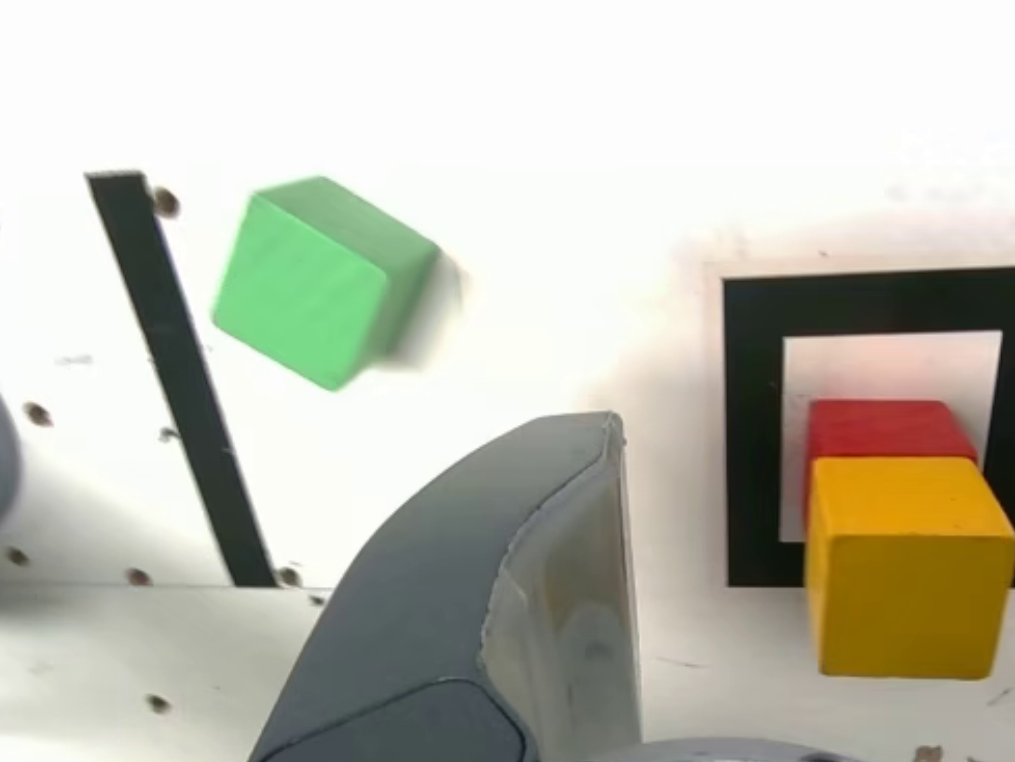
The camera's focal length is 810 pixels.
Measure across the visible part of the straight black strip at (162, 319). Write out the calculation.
True size ≈ 14.8 cm
Endpoints: (114, 173), (252, 587)
Size in the image = √((252 − 114)² + (587 − 173)²) = 436 px
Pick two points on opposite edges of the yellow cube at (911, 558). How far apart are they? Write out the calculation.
True size ≈ 5.4 cm
Endpoints: (911, 457), (911, 675)
Size in the image = 675 − 457 = 218 px
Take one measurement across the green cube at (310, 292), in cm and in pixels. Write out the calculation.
True size ≈ 5.2 cm
Endpoints: (273, 357), (364, 201)
Size in the image = √((364 − 273)² + (357 − 201)²) = 181 px
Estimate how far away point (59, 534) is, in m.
0.31
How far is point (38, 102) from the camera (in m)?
0.24
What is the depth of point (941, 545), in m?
0.18
